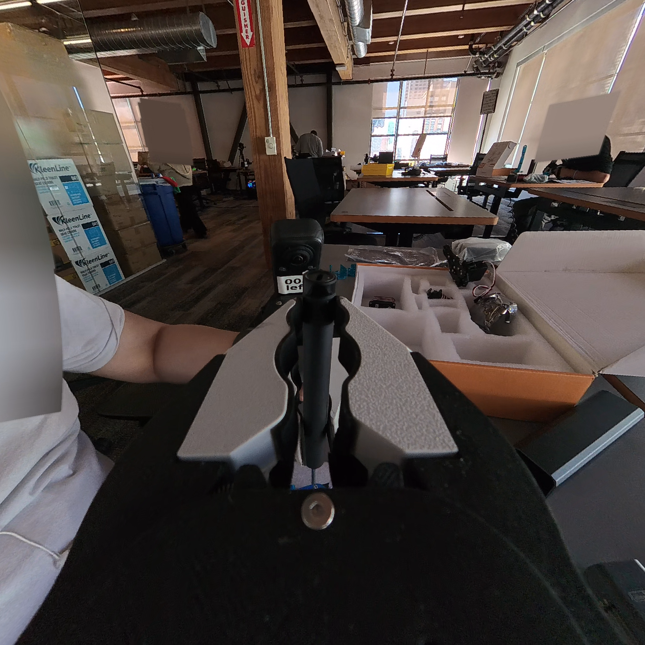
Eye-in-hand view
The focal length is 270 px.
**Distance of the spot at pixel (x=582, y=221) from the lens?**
1.670m.

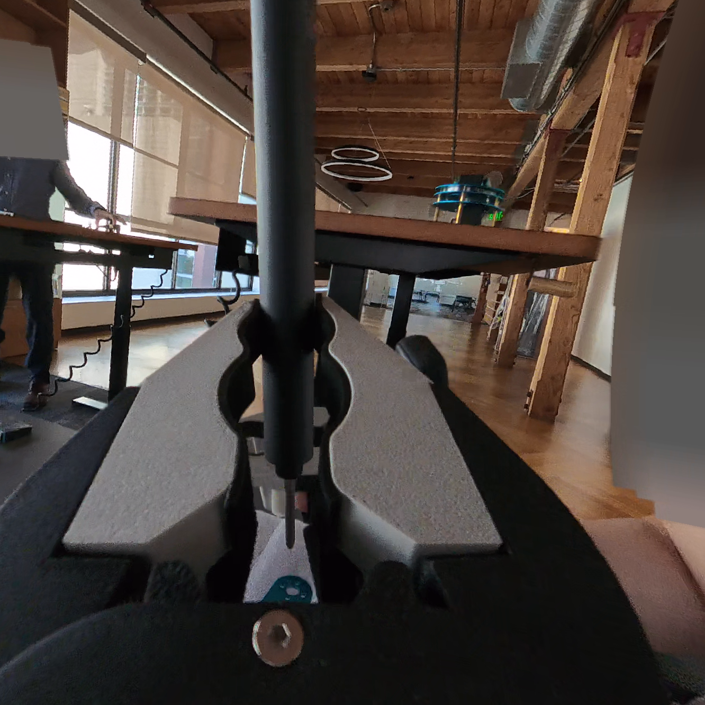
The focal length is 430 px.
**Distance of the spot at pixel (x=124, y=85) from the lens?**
3.778m.

